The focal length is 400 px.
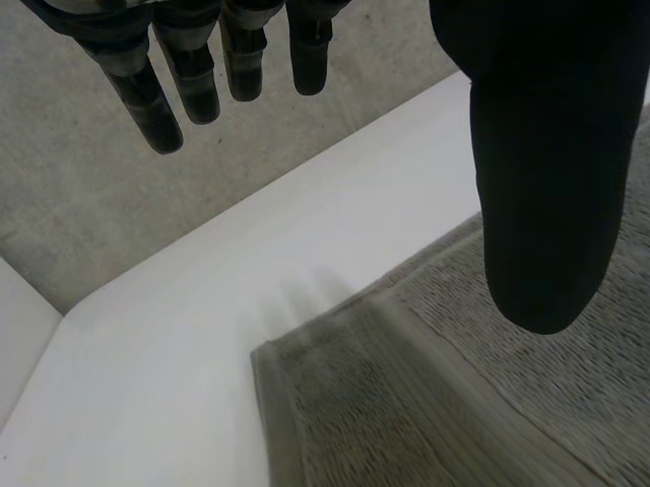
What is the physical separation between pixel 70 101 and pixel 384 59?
48.5 cm

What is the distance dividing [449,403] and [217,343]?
8.13 inches

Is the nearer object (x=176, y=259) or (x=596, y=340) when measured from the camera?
(x=596, y=340)

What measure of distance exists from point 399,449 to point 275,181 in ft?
1.782

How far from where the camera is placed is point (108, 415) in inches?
12.71

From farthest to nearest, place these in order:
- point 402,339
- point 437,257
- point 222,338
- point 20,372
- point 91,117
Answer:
point 91,117 > point 20,372 > point 222,338 > point 437,257 > point 402,339

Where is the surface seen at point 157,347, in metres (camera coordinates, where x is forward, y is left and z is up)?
(0.376, 0.159, -0.096)

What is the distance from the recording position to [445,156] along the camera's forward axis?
42.4 cm

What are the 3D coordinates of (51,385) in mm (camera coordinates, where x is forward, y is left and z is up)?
(425, 296, -149)

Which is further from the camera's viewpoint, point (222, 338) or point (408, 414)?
point (222, 338)

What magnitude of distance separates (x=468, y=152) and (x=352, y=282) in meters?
0.198

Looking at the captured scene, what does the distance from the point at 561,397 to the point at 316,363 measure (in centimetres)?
13.8

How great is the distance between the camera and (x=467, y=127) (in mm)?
462

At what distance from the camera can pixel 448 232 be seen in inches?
11.97

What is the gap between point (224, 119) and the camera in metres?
0.621

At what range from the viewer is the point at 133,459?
0.265 metres

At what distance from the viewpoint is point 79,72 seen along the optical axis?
541 mm

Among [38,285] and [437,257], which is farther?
[38,285]

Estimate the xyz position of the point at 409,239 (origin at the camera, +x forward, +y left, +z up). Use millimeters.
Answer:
(321, -67, 6)

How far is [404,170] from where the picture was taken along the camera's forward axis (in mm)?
441

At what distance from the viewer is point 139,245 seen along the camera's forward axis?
2.100 ft

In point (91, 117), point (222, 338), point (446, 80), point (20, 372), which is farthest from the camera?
point (446, 80)

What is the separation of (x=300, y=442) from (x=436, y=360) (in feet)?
0.278
